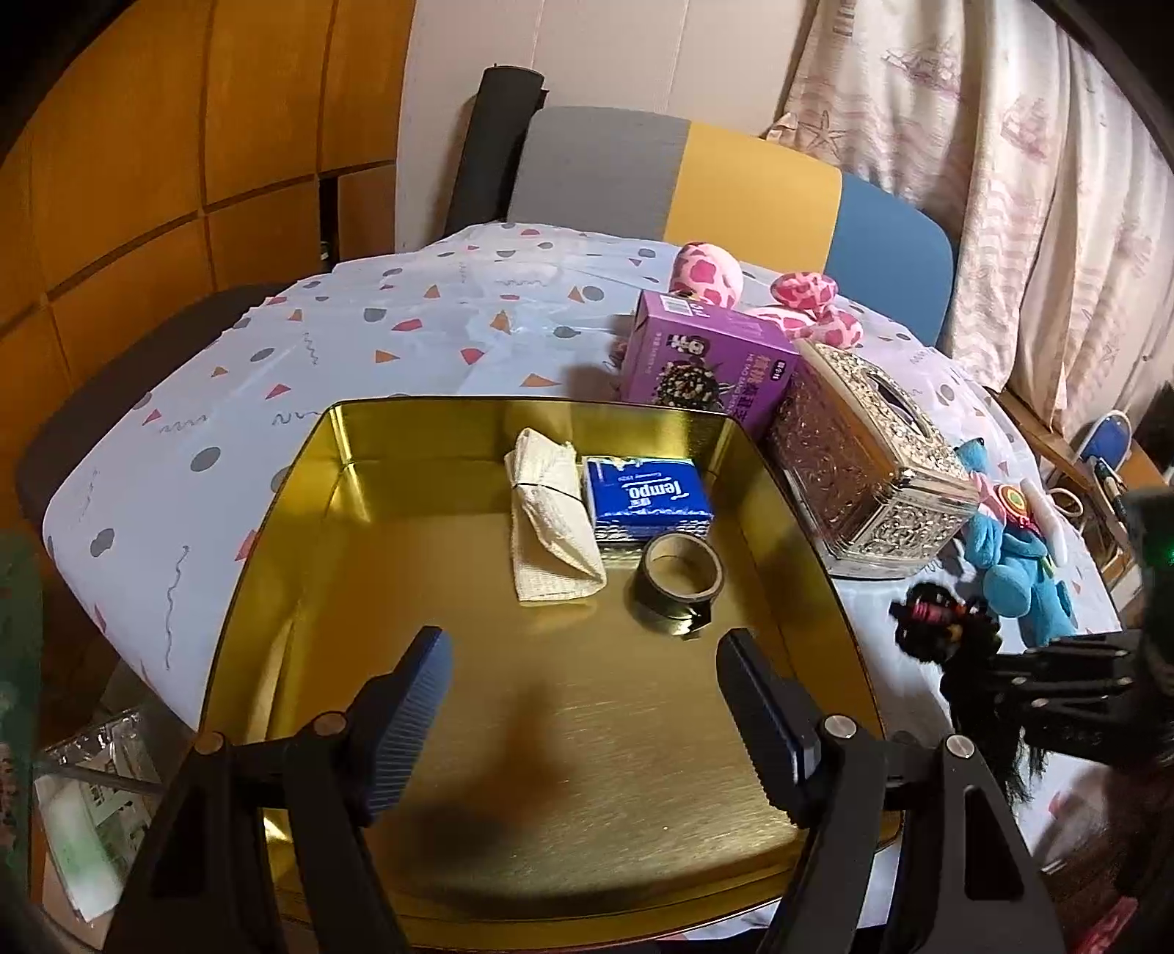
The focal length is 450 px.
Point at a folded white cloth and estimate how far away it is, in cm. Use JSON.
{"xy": [548, 529], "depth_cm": 22.0}
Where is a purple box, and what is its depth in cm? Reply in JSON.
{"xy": [705, 351], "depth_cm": 29.1}
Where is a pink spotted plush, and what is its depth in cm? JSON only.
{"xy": [705, 271], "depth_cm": 36.0}
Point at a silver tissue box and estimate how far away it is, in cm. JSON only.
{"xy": [866, 477], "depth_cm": 23.2}
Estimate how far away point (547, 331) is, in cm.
45.6
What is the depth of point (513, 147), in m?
0.846
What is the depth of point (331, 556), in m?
0.234
